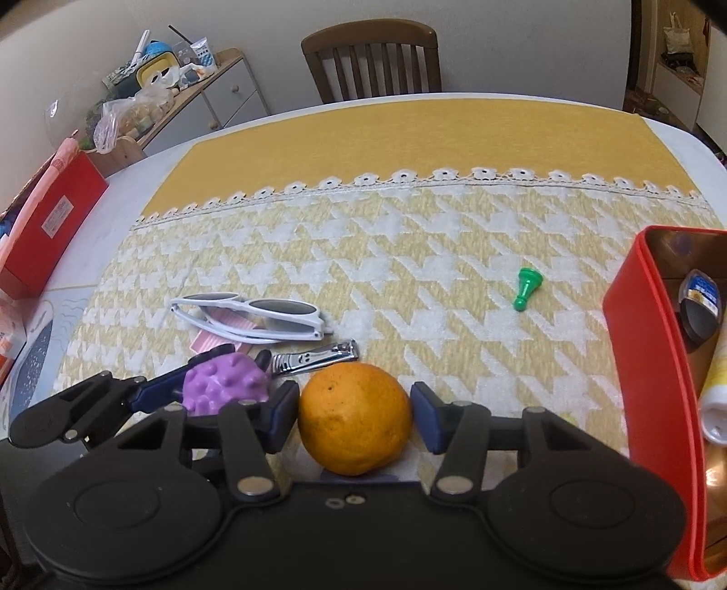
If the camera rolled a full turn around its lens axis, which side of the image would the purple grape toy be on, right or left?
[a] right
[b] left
[b] left
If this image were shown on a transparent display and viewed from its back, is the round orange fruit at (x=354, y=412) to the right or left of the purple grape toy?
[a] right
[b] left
[b] left
